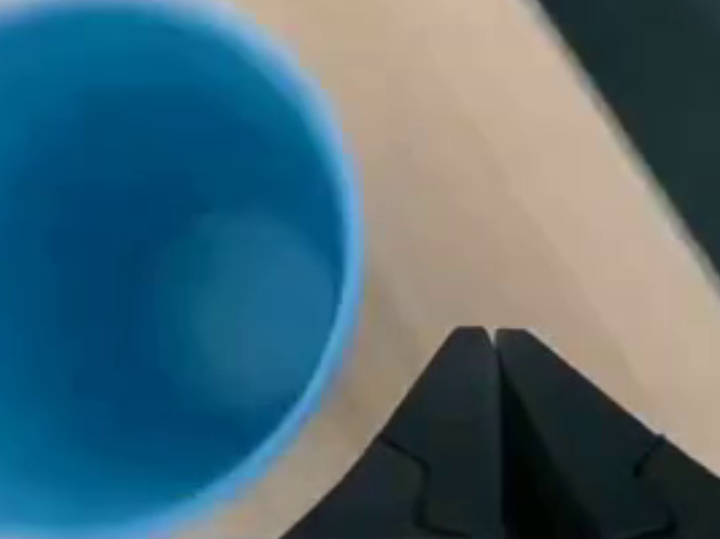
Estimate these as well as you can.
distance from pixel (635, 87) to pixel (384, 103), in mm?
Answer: ~563 millimeters
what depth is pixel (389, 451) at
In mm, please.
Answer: ~75 millimeters
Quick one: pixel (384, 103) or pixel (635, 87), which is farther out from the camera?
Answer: pixel (635, 87)
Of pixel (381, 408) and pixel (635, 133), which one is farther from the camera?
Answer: pixel (635, 133)
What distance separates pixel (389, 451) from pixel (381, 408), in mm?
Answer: ~144 millimeters
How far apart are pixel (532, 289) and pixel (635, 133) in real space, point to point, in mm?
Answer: ~557 millimeters
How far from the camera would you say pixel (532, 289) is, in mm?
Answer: ~216 millimeters
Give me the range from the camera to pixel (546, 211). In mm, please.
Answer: ~218 millimeters
